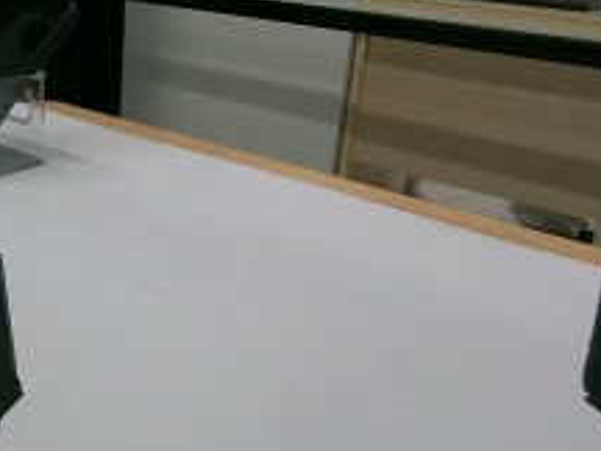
From the camera's viewpoint, the closer of the spot at (x=4, y=190) and the spot at (x=360, y=399) is the spot at (x=360, y=399).
Along the camera's viewing axis, the spot at (x=496, y=268) is 40.6 centimetres out.
The distance from the camera to the spot at (x=45, y=251) is 35.1 centimetres.
The range from the camera to the spot at (x=557, y=59) is 104.7 centimetres.
Judging by eye, the spot at (x=329, y=260) is 38.7 centimetres from the camera.
The spot at (x=360, y=360) has a depth from the camera of 29.1 centimetres.
The distance of the spot at (x=360, y=360) from the spot at (x=496, y=268) is about 15.5 centimetres.
